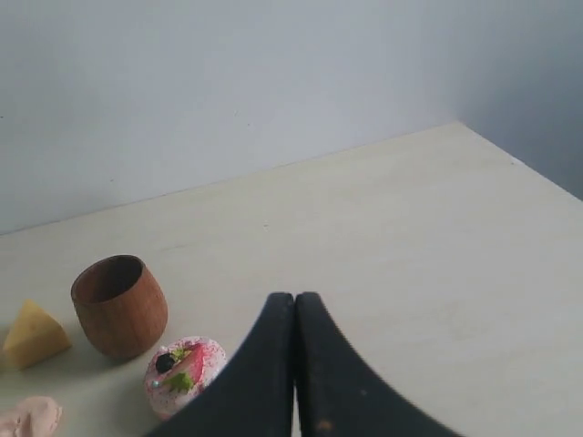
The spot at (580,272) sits 0.433 meters from the camera.
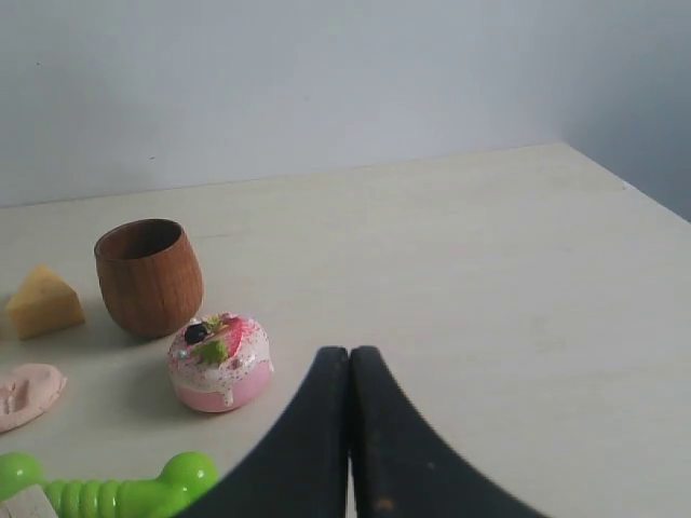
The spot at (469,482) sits 0.068 meters from the camera.
